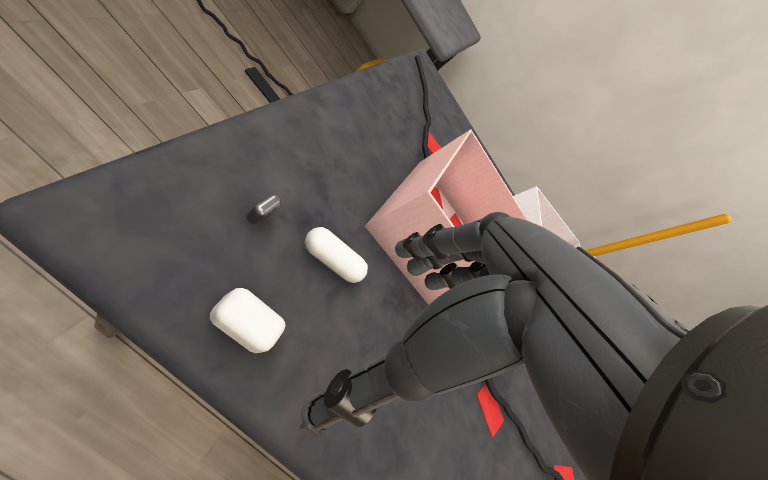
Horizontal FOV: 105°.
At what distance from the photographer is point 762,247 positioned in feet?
5.880

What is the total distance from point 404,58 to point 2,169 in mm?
986

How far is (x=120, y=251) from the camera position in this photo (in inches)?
9.41

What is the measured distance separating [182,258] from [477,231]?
10.32 inches

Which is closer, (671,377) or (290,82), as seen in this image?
(671,377)

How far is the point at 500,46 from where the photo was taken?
1.768 m

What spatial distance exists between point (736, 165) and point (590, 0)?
1.197m

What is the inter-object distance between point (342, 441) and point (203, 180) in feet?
0.998

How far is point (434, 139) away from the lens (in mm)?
680

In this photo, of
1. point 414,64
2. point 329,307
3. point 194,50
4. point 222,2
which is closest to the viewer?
point 329,307

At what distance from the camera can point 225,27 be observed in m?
1.266

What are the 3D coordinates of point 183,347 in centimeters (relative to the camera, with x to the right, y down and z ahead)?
(-16.5, 8.9, 24.7)

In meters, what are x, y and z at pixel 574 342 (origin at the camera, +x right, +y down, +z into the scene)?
(0.037, 0.020, 0.058)

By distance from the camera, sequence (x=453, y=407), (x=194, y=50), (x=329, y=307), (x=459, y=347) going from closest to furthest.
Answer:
(x=459, y=347) < (x=329, y=307) < (x=453, y=407) < (x=194, y=50)

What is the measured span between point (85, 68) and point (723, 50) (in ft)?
8.457

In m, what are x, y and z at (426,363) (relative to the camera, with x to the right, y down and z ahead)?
(0.012, 0.034, 0.082)

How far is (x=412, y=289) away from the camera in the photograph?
1.529ft

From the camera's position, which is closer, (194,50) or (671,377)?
(671,377)

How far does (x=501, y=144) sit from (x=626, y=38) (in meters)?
0.785

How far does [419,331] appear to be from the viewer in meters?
0.086

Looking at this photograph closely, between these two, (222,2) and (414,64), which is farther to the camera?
(222,2)

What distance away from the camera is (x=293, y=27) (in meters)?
1.594

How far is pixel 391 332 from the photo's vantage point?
0.408m
